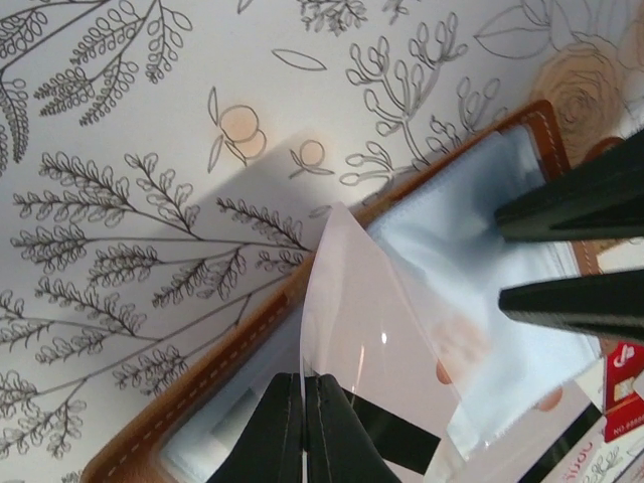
Estimate the distance from the camera to point (36, 261).
1: 9.9cm
2: 18.6cm
Answer: 1: 9.9cm
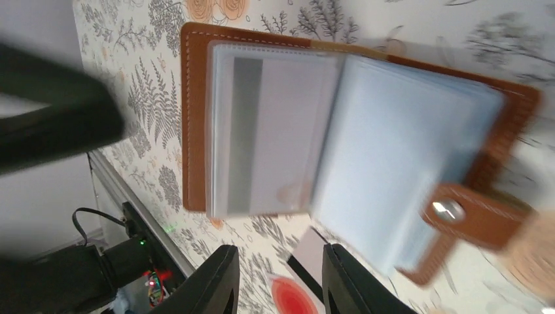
Estimate the distance from the camera to point (321, 191).
1: 27.5cm
2: 16.1cm
Answer: 2: 16.1cm
